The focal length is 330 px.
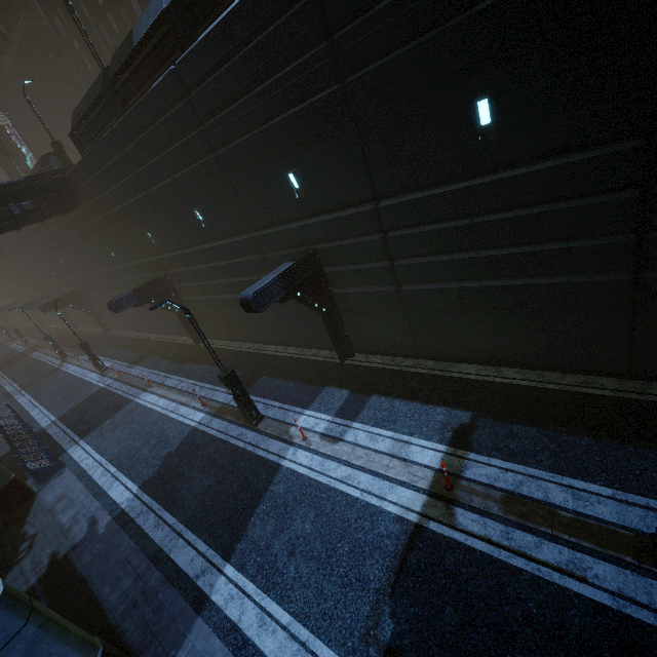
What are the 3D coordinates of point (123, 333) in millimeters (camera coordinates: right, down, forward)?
(-19307, 435, 30969)

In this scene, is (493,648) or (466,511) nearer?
(493,648)

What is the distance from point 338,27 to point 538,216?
6620 mm

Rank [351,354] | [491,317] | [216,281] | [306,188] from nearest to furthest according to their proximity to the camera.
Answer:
1. [491,317]
2. [306,188]
3. [351,354]
4. [216,281]

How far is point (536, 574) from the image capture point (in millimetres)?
6031

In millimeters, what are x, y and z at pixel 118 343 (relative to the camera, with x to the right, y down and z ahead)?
(-18273, 1296, 28594)

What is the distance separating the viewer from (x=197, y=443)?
41.9 feet

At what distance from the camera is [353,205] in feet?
35.4

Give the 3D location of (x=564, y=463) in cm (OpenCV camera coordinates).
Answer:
(539, 309, 751)

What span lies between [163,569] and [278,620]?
3.85 m

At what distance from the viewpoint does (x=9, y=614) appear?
5.18 meters

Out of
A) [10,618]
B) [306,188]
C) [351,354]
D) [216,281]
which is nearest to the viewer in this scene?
[10,618]

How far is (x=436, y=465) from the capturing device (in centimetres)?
858

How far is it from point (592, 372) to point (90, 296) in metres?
37.2

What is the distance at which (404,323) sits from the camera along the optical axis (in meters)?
12.1

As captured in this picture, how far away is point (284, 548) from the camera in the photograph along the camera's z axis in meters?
8.05

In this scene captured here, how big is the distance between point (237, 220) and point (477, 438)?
39.6 feet

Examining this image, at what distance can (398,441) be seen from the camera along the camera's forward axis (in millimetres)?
9594

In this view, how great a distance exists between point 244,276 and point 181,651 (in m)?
13.0

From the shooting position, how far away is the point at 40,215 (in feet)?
63.7

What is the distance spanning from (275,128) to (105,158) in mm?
11613

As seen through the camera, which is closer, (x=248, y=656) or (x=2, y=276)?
(x=248, y=656)

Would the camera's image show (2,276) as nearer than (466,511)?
No
